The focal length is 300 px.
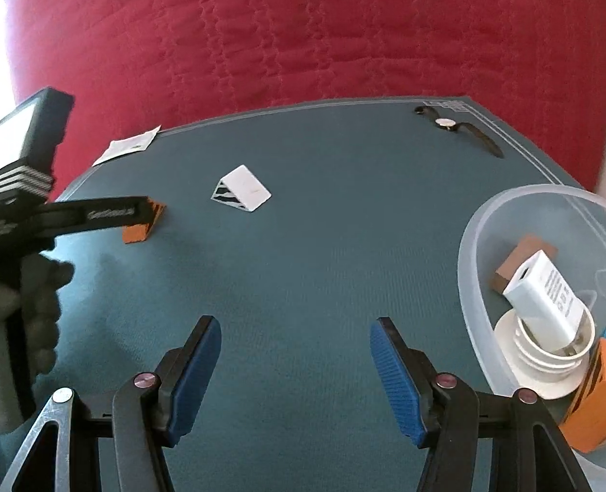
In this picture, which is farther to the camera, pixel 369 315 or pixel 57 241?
pixel 57 241

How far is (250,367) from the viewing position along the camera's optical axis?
5.81 inches

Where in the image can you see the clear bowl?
[477, 244]

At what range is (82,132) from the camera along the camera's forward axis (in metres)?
0.566

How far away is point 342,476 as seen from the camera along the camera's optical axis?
9.9cm

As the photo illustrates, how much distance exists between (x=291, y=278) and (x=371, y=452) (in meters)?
0.118

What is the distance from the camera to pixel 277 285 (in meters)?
0.190

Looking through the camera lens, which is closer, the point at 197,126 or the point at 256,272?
the point at 256,272

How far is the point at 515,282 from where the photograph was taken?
11.4cm

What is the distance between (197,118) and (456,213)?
1.741ft

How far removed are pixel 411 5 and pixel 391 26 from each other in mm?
62

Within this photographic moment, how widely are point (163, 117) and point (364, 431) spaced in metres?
0.651

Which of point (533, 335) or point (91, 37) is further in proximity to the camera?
point (91, 37)

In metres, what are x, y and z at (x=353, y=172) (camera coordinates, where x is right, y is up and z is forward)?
(0.050, 0.073, 0.289)

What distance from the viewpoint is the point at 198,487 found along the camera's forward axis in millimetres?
97

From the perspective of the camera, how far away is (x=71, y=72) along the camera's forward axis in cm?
46.9

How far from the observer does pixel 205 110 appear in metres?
0.540

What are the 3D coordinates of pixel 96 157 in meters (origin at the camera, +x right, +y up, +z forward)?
(-0.527, 0.225, 0.609)
